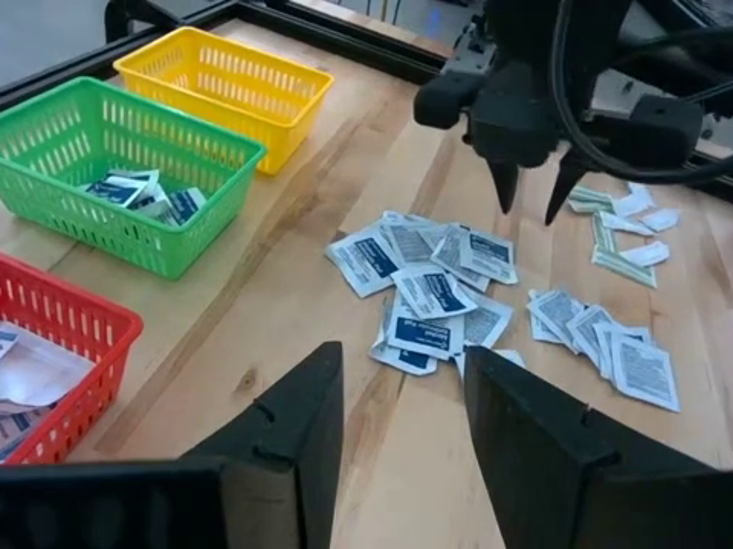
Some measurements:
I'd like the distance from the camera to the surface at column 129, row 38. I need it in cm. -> 51
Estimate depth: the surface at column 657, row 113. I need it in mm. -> 309
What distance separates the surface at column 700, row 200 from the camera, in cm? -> 58
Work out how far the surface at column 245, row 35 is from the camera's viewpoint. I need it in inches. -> 24
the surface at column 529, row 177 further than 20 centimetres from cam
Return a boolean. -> True
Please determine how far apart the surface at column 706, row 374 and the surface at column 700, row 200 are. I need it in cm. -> 30
